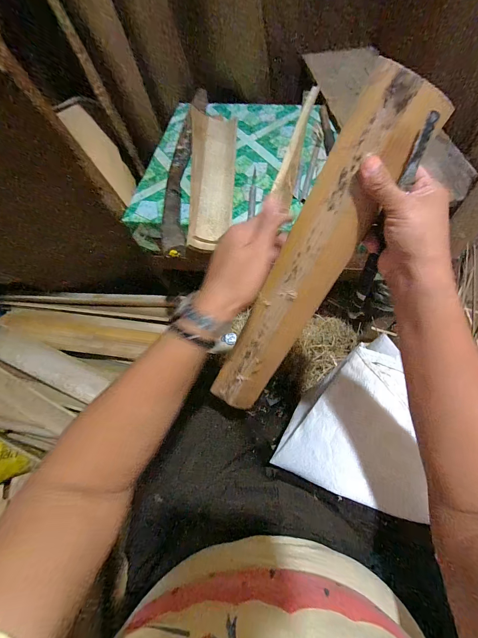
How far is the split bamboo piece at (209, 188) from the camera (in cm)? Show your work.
Endpoints: (213, 116), (210, 251)
Physical span ≈ 26.5 cm
Apparent span = √((213 − 210)² + (251 − 116)²) = 135 px
Focal length ≈ 270 px
Depth = focal length × physical span ÷ apparent span = 270 × 26.5 ÷ 135 = 53.0 cm
